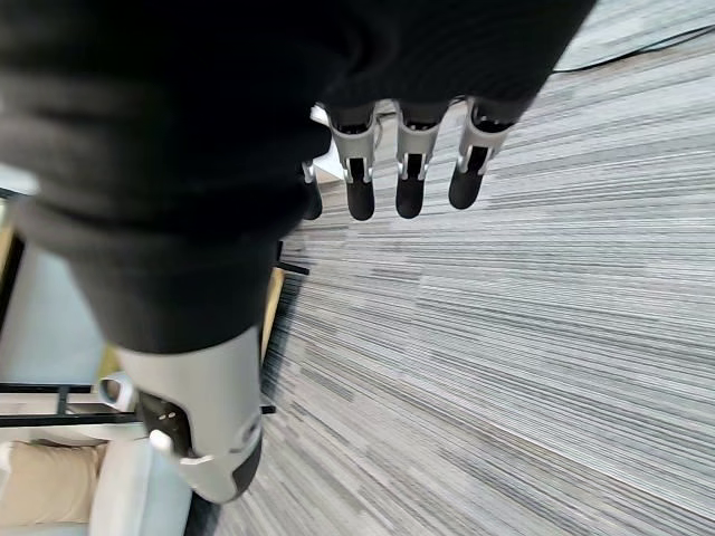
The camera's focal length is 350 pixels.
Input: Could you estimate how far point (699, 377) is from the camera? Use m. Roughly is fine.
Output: 0.44 m
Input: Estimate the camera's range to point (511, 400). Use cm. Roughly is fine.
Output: 62 cm
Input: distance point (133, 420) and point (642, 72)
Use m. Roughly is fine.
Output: 1.34 m
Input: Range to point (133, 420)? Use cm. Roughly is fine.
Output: 95 cm
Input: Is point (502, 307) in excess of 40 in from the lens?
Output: no
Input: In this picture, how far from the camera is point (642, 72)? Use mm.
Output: 566 mm
